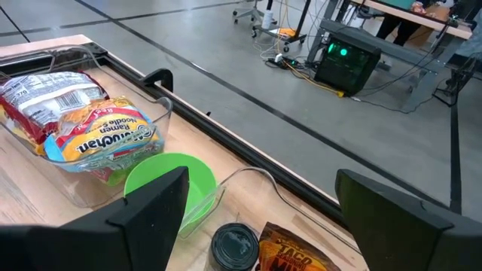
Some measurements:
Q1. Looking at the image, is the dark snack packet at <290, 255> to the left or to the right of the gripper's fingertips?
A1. right

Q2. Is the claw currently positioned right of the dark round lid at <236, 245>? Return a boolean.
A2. true

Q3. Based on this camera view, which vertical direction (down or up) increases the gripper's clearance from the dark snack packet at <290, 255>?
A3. up

